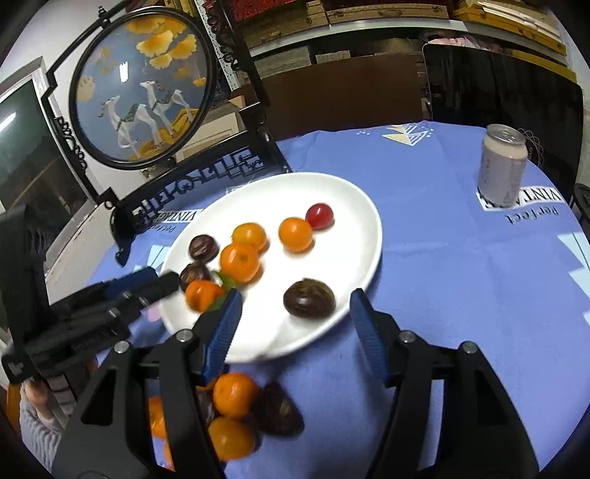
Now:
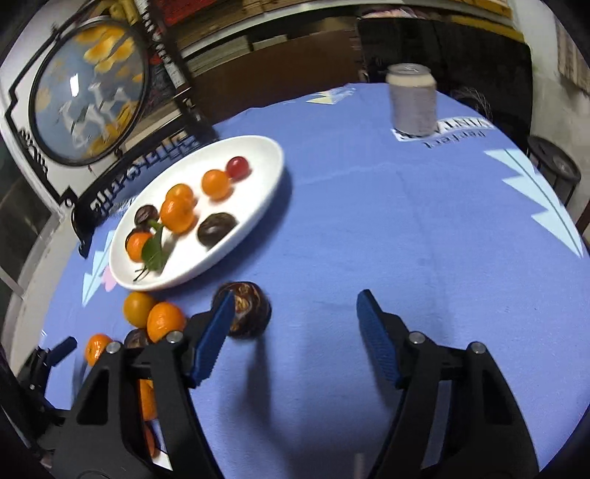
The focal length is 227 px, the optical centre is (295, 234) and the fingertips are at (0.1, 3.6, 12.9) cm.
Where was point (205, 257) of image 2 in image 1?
[290, 333]
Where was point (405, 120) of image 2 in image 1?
[493, 188]
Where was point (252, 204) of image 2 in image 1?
[341, 271]
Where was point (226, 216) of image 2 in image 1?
[326, 288]
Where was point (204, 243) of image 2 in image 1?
[293, 315]
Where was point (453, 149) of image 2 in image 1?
[532, 228]
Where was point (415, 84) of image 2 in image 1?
[511, 155]
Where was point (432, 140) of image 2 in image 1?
[514, 213]
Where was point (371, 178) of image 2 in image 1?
[461, 256]
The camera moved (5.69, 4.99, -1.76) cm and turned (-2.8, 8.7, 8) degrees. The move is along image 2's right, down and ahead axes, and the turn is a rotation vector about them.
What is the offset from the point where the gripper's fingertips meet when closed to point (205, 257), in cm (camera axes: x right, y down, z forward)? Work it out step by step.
Same point in image 1: (290, 333)
Lens distortion: too large to triangulate
Depth by eye ≈ 15.9 cm
Right of the camera ≈ -6.7 cm
Down from the camera ≈ 1.7 cm
From the fingertips = (right, down, depth) − fingertips = (-6.7, 1.7, 15.9) − (0.1, 3.6, 12.9) = (-6.8, -1.9, 3.0) cm
Between the fingers? no
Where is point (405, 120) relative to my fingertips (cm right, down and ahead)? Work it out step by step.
Same point in image 1: (493, 188)
Lens distortion: too large to triangulate
Depth by eye ≈ 23.7 cm
Right of the camera ≈ 14.0 cm
Down from the camera ≈ -14.5 cm
From the fingertips = (right, down, depth) − fingertips = (14.0, -14.5, 23.7) − (0.1, 3.6, 12.9) = (13.9, -18.1, 10.8) cm
Between the fingers? no
